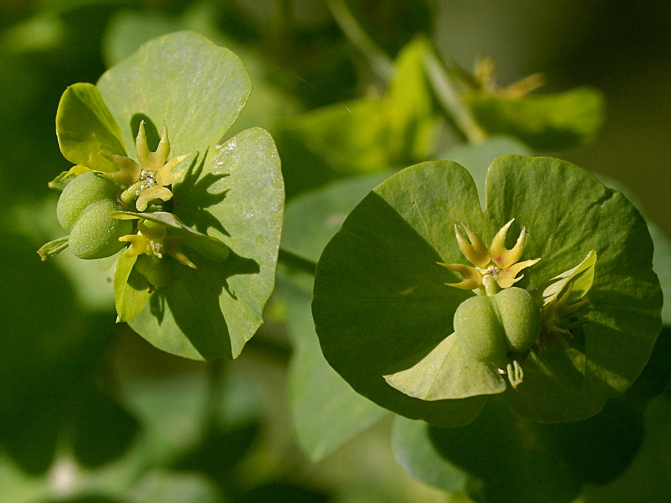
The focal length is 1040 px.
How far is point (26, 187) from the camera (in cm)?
7.2
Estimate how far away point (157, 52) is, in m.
0.048
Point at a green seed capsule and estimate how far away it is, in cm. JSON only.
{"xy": [498, 325], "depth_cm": 4.3}
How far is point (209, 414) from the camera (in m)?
0.081
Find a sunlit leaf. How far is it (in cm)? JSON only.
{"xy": [541, 117], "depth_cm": 6.5}
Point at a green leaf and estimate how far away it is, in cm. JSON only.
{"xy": [420, 308], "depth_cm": 4.6}
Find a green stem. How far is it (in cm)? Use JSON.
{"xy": [451, 99], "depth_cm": 6.7}
